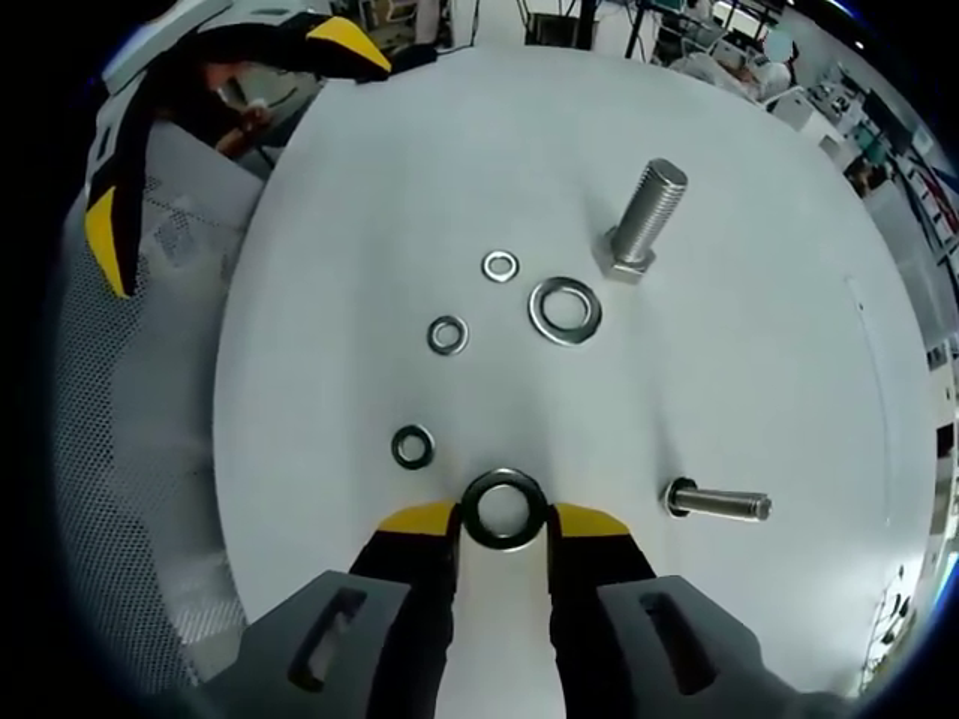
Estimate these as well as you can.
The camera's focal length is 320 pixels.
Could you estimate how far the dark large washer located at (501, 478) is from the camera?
about 4.9 in
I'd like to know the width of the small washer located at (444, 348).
about 0.7 in
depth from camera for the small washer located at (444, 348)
about 5.6 in
